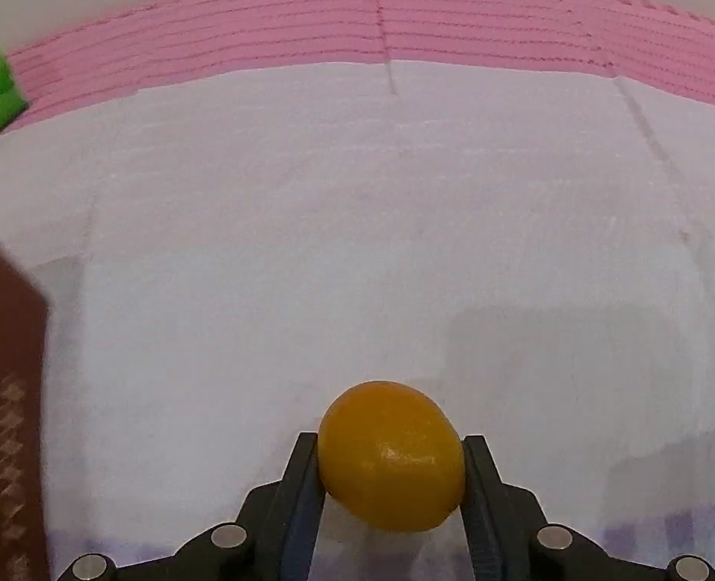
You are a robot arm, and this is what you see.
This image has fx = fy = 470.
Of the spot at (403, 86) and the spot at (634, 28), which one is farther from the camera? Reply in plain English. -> For the spot at (634, 28) versus the spot at (403, 86), the deeper object is the spot at (634, 28).
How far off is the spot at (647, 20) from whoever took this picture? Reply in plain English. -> The estimated depth of the spot at (647, 20) from the camera is 29.1 cm.
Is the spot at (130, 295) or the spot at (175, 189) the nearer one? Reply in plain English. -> Between the spot at (130, 295) and the spot at (175, 189), the lens is nearest to the spot at (130, 295).
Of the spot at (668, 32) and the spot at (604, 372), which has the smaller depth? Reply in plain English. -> Between the spot at (668, 32) and the spot at (604, 372), the one more in the foreground is the spot at (604, 372).
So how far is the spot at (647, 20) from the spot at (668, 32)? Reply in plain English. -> The distance separating the spot at (647, 20) and the spot at (668, 32) is roughly 2.0 cm.
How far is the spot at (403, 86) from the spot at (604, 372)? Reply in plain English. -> The Euclidean distance from the spot at (403, 86) to the spot at (604, 372) measures 17.5 cm.
